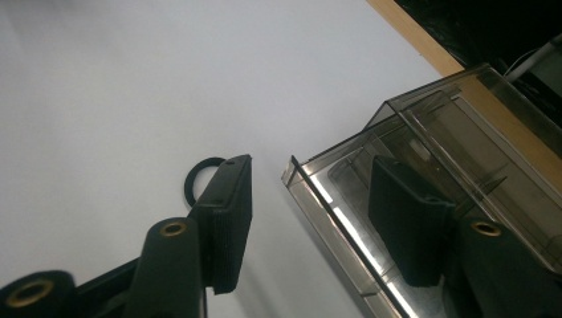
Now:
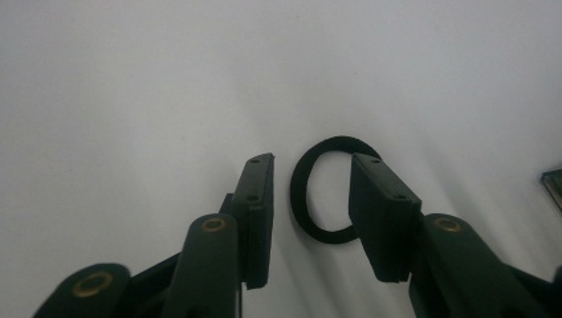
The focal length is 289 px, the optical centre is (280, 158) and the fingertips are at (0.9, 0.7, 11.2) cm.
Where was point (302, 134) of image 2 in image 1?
[187, 159]
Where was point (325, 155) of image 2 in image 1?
[202, 170]
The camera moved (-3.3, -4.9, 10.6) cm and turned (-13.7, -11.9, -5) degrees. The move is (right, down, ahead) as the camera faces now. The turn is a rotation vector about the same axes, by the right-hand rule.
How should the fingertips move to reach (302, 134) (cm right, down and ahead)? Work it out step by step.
Same point in image 1: (187, 159)
Lens distortion: small
Without the rotation = (187, 159) rotated by (13.7, 11.9, 5) degrees = (252, 84)
Parallax in x = 252 − 302 = -50 px
Pixels from centre = 252 − 280 = -28 px
Depth = (focal length × move right − pixels from centre × move ahead) / parallax = (289 × (-3.3) − (-28) × 10.6) / (-50) = (-953.7 − (-296.8)) / (-50) = -656.9 / (-50) = 13.1 cm
Right of the camera = (x − centre x) × depth / focal length = (302 − 280) × 13.1 / 289 = 1.0 cm
Down from the camera = (y − centre y) × depth / focal length = (134 − 158) × 13.1 / 289 = -1.1 cm
Offset = (right, down, depth) − fingertips = (1.0, -1.1, 13.1) − (0.9, 0.7, 11.2) = (0.1, -1.8, 1.9) cm
If I closed now, would that point be between the fingertips? no
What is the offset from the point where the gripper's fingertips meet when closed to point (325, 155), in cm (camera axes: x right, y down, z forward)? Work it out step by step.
Same point in image 1: (202, 170)
Lens distortion: small
Without the rotation = (202, 170) rotated by (13.7, 11.9, 5) degrees = (265, 97)
Parallax in x = 265 − 325 = -60 px
Pixels from centre = 265 − 280 = -15 px
Depth = (focal length × move right − pixels from centre × move ahead) / parallax = (289 × (-3.3) − (-15) × 10.6) / (-60) = (-953.7 − (-159)) / (-60) = -794.7 / (-60) = 13.2 cm
Right of the camera = (x − centre x) × depth / focal length = (325 − 280) × 13.2 / 289 = 2.1 cm
Down from the camera = (y − centre y) × depth / focal length = (155 − 158) × 13.2 / 289 = -0.1 cm
Offset = (right, down, depth) − fingertips = (2.1, -0.1, 13.2) − (0.9, 0.7, 11.2) = (1.2, -0.8, 2.0) cm
If I closed now, would that point be between the fingertips? no
